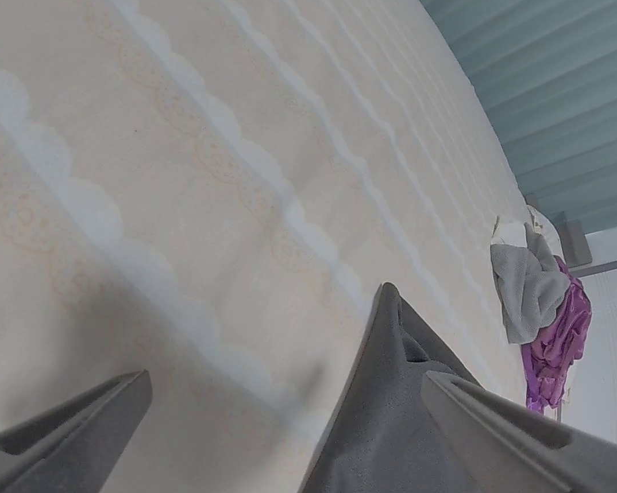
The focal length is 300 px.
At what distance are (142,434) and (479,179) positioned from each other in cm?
60.0

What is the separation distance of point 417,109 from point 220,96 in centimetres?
29.6

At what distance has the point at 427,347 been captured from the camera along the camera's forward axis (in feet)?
0.66

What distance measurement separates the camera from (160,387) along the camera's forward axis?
0.09m

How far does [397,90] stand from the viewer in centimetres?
31.6

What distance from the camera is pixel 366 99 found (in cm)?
24.8

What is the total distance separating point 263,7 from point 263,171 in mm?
144

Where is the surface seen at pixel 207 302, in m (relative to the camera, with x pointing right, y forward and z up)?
(-0.039, 0.111, -0.022)

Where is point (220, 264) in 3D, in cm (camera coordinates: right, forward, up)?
(-3.6, 11.8, -0.7)

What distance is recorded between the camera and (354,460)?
0.408ft

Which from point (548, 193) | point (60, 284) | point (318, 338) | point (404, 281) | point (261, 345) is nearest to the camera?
point (60, 284)

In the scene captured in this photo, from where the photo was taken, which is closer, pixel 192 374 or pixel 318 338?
pixel 192 374

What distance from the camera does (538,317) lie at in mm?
400

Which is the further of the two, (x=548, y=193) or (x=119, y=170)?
(x=548, y=193)

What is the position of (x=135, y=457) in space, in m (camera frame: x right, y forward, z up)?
(-0.056, 0.077, -0.071)

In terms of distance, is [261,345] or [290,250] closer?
[261,345]

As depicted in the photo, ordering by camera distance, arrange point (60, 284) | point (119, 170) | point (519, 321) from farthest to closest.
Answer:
point (519, 321) → point (119, 170) → point (60, 284)

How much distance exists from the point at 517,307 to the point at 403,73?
385mm

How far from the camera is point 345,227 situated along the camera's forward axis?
0.18 meters

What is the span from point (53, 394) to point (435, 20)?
1642mm

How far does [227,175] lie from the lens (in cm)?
13.0

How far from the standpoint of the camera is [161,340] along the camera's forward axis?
95mm

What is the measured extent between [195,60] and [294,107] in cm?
6.7
